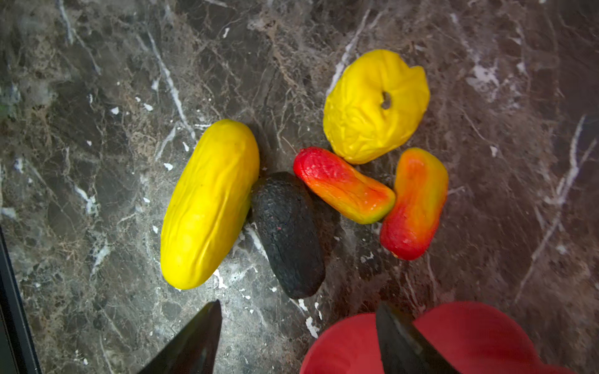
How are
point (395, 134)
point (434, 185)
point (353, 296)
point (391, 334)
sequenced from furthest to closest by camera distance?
1. point (353, 296)
2. point (434, 185)
3. point (395, 134)
4. point (391, 334)

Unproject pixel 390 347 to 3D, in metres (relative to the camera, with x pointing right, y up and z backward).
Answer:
(0.035, -0.055, -0.079)

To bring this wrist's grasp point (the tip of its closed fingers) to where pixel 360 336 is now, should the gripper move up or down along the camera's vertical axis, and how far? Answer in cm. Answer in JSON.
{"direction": "down", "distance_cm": 4.0}

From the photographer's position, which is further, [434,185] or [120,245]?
[120,245]

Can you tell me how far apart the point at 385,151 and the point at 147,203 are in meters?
0.204

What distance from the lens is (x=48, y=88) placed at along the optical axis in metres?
0.192

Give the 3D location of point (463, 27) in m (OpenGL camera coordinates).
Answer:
(0.149, 0.138, -0.189)

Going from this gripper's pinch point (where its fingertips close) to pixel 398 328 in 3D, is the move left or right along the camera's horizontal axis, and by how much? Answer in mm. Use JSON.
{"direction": "right", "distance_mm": 36}

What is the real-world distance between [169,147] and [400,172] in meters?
0.201

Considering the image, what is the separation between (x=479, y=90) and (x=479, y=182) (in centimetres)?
7.7

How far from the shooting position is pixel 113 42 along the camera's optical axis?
192 mm

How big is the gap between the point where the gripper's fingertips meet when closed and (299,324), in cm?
11.0

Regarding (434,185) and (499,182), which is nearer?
(434,185)

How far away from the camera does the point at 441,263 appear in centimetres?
18.7

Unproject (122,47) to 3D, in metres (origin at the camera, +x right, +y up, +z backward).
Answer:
(-0.160, 0.124, -0.192)

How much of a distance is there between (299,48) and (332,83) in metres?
0.042

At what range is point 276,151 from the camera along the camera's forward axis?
0.190 m

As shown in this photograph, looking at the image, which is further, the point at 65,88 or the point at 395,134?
the point at 65,88

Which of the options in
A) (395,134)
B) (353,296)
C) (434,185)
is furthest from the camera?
(353,296)

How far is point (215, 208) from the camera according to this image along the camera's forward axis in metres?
0.146

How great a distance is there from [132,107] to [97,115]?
0.107ft

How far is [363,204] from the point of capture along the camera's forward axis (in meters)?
0.160

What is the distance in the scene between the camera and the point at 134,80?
191 millimetres

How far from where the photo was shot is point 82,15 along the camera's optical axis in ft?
0.633

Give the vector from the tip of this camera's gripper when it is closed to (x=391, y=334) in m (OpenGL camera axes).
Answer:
(0.035, 0.001, 0.018)

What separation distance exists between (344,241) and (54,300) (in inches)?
10.52

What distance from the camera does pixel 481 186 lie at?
0.187 metres
